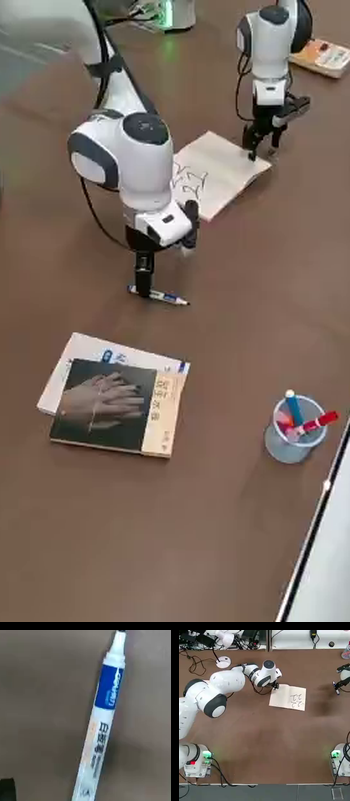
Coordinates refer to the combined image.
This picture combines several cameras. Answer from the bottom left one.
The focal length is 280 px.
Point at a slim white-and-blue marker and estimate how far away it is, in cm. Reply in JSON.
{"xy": [98, 725], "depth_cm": 18.5}
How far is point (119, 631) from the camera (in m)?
0.183
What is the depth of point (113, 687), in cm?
18.2
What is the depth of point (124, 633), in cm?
18.3
